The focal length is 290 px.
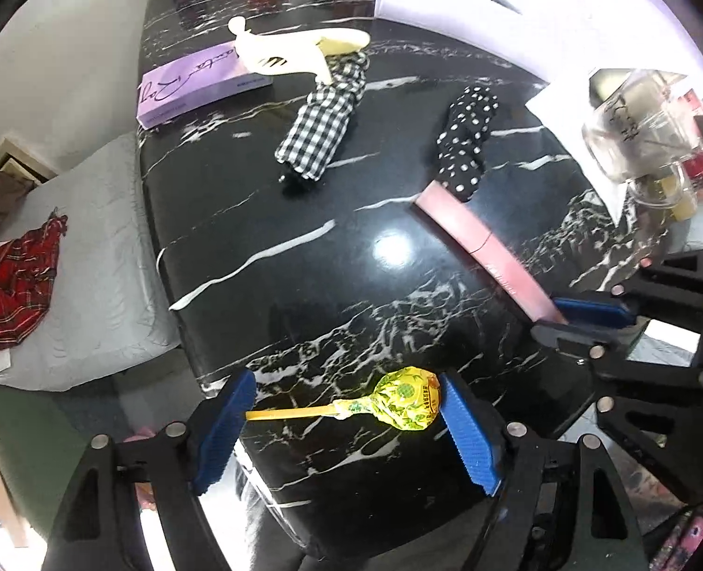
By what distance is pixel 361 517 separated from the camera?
4.64 inches

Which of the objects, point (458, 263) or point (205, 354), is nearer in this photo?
point (205, 354)

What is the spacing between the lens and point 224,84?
0.421 feet

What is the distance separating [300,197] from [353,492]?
6.01 inches

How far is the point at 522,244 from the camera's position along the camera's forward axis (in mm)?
151

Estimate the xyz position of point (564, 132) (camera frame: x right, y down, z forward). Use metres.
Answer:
(0.189, -0.136, 0.174)

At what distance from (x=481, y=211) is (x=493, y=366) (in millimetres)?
87

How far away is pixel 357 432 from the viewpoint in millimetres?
125

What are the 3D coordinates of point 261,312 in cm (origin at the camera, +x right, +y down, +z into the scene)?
(-4.1, 1.2, 12.7)

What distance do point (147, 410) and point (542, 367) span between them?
106.8cm

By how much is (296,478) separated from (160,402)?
922 mm

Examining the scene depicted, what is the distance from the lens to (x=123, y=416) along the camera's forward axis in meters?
0.68

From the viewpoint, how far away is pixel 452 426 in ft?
0.30

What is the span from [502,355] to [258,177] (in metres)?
0.16

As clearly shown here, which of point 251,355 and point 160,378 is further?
point 160,378

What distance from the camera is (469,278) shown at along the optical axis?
143 mm

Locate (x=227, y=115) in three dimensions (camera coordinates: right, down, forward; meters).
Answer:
(-0.073, -0.102, 0.139)

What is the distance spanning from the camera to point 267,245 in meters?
0.13

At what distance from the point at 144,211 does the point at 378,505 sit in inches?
8.31

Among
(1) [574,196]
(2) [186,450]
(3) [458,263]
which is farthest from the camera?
(1) [574,196]

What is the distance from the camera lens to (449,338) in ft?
0.45

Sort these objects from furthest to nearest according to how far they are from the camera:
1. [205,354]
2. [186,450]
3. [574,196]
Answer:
[574,196] → [205,354] → [186,450]
